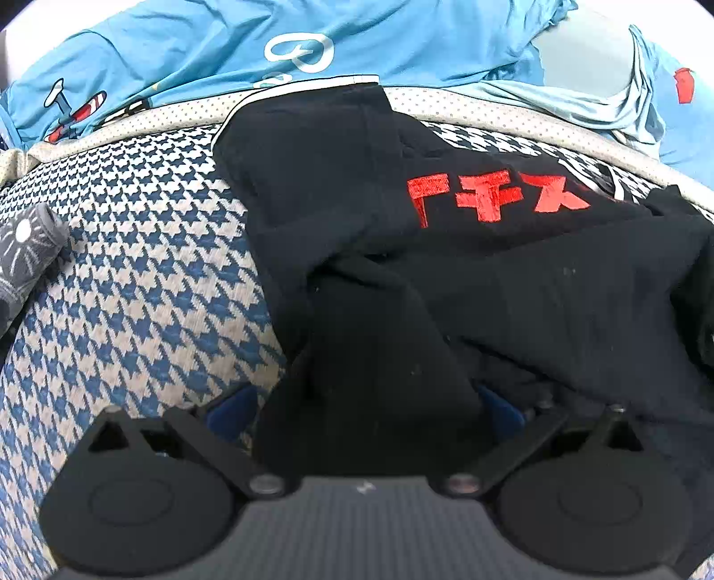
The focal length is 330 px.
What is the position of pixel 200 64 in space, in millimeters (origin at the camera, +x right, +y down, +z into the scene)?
(-179, -266, 257)

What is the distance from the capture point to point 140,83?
0.863ft

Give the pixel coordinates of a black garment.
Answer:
(446, 277)

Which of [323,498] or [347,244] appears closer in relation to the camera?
[323,498]

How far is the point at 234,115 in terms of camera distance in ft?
0.634

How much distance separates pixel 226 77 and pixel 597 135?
40.5 cm

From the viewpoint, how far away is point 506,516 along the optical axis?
1.88 inches

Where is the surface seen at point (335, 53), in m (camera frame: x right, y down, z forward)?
(-0.030, -0.256, 0.263)

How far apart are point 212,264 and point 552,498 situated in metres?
0.204

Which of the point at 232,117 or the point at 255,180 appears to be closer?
the point at 255,180

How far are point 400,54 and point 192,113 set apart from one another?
0.740ft

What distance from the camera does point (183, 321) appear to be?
172 mm

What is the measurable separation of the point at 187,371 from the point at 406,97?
294 millimetres

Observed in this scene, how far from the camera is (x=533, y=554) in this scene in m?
0.038

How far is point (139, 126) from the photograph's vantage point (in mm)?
280

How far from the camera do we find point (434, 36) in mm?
240

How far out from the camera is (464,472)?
0.208ft

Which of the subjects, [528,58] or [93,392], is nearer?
[93,392]

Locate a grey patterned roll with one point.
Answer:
(31,249)
